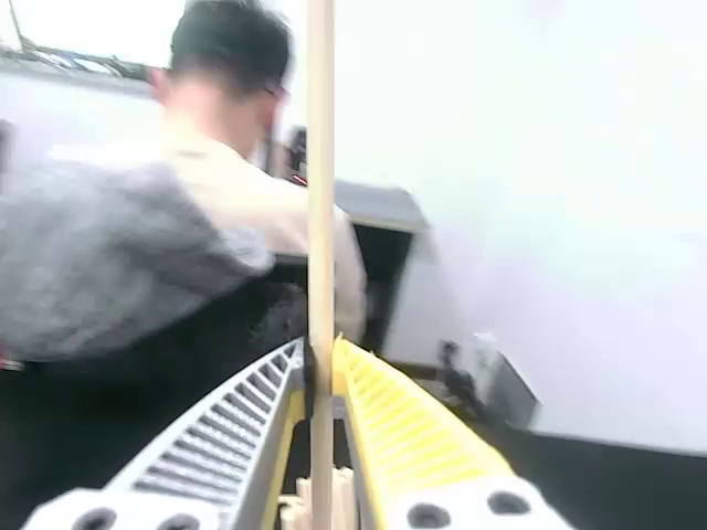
| distance from camera to the spot at pixel (626,416) | 0.93 m |
| viewer distance to the spot at pixel (413,318) | 1.66 m |
| the spot at pixel (529,149) depth value | 1.36 m |
